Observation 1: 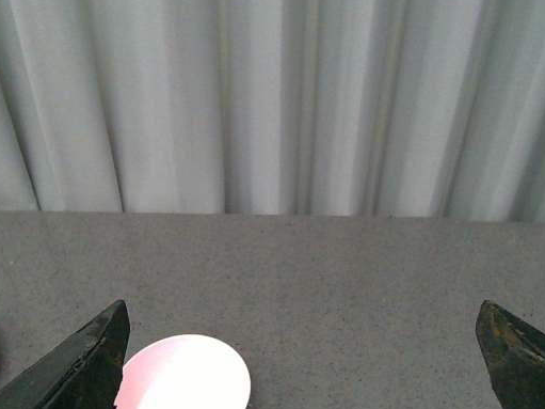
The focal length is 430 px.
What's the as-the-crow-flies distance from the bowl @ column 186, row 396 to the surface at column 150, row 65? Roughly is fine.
44cm

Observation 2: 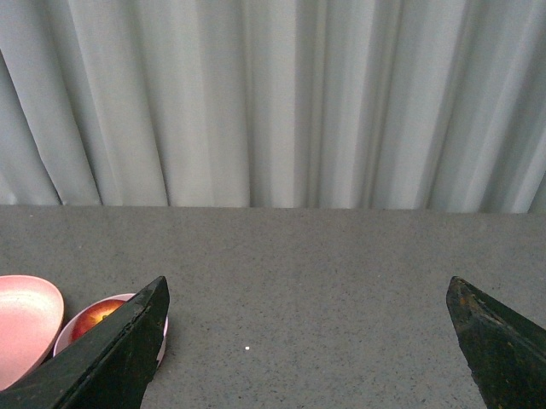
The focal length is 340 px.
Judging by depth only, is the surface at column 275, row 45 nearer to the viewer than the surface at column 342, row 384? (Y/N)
N

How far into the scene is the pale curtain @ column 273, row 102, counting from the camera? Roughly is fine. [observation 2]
62cm

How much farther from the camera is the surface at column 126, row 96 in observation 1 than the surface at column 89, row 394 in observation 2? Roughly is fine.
56cm

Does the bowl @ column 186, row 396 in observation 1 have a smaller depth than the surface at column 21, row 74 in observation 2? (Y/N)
Y

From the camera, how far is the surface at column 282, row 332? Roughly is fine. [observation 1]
48cm

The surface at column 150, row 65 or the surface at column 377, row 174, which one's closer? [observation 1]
the surface at column 150, row 65

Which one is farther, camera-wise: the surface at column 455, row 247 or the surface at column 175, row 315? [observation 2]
the surface at column 455, row 247

